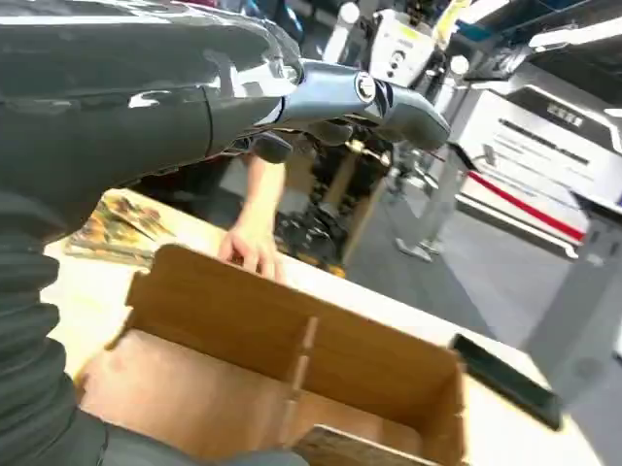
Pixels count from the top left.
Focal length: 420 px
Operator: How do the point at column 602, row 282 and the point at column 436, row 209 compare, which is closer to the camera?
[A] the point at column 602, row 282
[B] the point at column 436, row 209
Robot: A
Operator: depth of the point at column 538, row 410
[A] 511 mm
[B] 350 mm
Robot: A
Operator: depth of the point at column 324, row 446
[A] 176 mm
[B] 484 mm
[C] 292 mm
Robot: A
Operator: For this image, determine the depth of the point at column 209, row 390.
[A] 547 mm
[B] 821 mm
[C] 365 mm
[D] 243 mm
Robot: D
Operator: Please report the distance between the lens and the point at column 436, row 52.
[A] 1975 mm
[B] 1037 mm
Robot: A
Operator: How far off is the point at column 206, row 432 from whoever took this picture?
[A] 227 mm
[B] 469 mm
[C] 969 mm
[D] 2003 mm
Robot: A
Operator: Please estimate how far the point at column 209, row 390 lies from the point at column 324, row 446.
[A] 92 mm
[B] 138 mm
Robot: A
